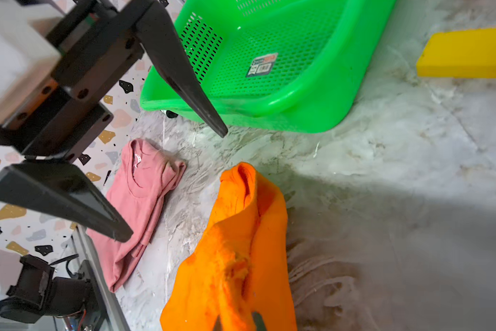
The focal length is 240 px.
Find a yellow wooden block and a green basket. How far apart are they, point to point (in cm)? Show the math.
Yellow wooden block: pixel (471, 52), depth ≈ 17.7 cm
Green basket: pixel (308, 18), depth ≈ 33.8 cm
Offset across the image ≈ 15.0 cm
Depth offset = 33.8 − 17.7 = 16.1 cm
Straight-line distance = √(offset across the image² + depth offset²) = √(15.0² + 16.1²) = 22.0 cm
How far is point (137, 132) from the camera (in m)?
0.662
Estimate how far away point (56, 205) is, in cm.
14.7
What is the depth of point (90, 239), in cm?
60.6
